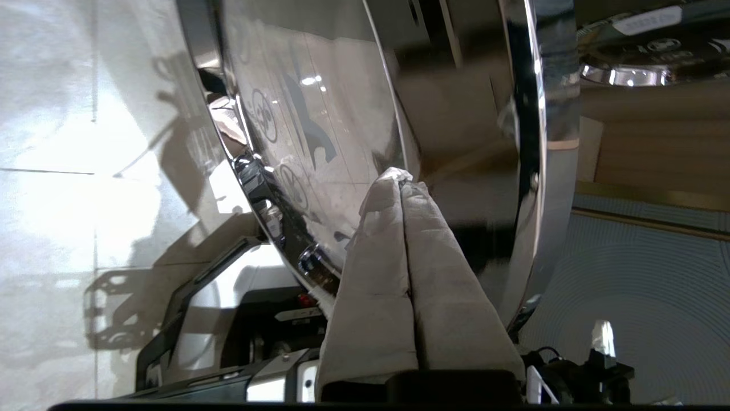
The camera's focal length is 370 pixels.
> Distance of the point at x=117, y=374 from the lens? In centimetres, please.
86.4 centimetres
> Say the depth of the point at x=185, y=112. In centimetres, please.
85.3 centimetres
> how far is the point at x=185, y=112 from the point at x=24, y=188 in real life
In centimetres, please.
34.7 centimetres
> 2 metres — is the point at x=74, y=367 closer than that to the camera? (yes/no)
yes
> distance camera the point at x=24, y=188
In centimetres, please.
74.7 centimetres
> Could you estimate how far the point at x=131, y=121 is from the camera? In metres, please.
0.804 metres
